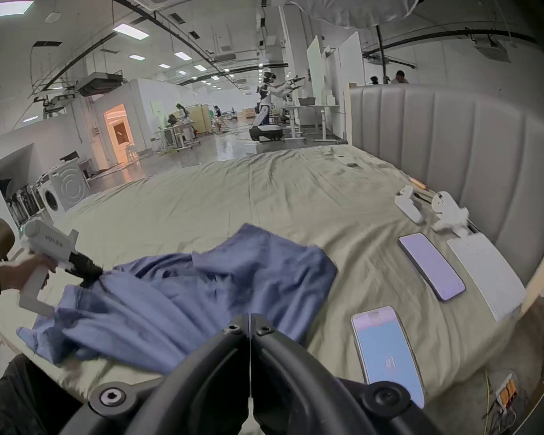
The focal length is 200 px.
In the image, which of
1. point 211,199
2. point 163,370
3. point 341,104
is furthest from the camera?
point 341,104

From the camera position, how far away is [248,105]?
6.487 metres

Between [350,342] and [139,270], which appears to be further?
[139,270]

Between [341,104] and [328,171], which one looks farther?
[341,104]

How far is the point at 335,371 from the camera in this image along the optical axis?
0.598 feet

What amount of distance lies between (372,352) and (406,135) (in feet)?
2.431

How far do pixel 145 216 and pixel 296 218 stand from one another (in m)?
0.498

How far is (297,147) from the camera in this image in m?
3.392

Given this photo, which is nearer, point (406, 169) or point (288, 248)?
point (288, 248)

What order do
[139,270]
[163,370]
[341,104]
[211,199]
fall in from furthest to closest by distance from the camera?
[341,104] > [211,199] > [139,270] > [163,370]

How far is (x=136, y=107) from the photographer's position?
519.8 centimetres

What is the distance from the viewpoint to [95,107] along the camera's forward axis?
462.3cm

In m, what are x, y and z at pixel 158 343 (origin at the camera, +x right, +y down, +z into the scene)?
(-0.150, 0.169, 0.200)

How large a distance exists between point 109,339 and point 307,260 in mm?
347

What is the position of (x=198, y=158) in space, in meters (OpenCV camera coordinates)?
(-1.488, -1.244, 3.780)

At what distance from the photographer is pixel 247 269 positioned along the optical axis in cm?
30.9

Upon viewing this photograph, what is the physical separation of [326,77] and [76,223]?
169.16 inches

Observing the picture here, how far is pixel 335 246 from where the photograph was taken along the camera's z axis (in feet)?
1.231

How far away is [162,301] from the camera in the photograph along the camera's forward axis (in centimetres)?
25.5

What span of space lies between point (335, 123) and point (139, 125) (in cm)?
637.3

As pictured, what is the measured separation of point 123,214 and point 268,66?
25.151ft

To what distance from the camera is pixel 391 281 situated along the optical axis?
11.22 inches

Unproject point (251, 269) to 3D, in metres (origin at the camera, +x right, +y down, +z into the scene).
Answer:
(-0.032, 0.084, 0.312)
